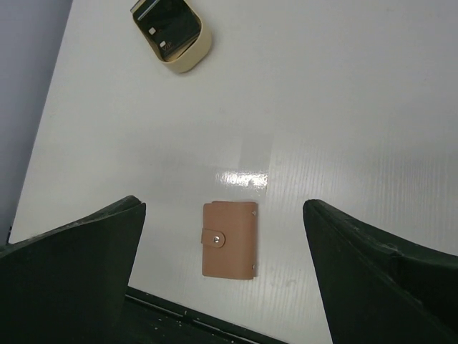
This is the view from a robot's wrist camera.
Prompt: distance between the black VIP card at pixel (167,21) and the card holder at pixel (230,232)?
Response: 39.9 centimeters.

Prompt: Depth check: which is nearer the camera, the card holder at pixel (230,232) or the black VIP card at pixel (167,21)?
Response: The card holder.

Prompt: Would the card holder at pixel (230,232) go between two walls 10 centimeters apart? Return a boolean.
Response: True

